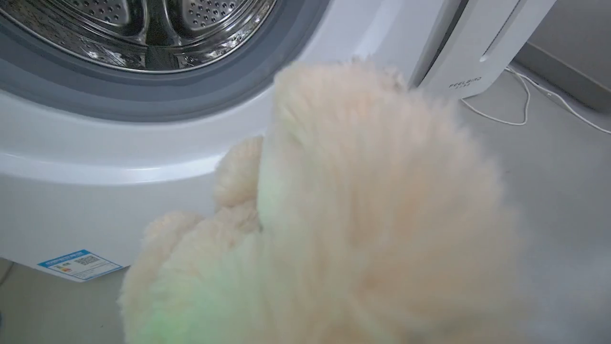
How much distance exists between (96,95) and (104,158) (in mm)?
84

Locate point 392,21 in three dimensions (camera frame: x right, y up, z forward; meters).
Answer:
(0.103, 0.167, 0.268)

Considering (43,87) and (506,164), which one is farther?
(506,164)

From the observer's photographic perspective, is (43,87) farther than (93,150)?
No

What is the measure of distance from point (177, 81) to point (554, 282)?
31.69 inches

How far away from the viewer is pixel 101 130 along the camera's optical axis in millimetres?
244

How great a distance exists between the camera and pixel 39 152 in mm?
228

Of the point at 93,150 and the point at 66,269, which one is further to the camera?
the point at 66,269

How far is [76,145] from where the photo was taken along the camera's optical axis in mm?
244

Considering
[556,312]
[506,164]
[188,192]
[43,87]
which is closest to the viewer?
[43,87]

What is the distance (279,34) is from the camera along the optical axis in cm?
29.3

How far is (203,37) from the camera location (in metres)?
0.317

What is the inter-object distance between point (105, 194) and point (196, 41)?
0.230 meters

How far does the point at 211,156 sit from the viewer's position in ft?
1.066

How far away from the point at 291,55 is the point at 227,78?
8.7 centimetres

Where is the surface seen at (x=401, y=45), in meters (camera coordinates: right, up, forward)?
(0.117, 0.143, 0.277)

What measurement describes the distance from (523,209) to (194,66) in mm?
804

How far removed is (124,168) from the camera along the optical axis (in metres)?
0.282

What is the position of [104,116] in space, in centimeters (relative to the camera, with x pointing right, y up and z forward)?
(-20.2, 5.0, 23.5)

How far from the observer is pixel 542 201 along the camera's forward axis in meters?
0.602

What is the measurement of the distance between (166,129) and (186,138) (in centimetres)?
2.6

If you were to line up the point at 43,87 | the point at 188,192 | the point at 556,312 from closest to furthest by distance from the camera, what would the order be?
the point at 43,87 < the point at 188,192 < the point at 556,312

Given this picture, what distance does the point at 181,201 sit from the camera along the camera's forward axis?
13.65 inches
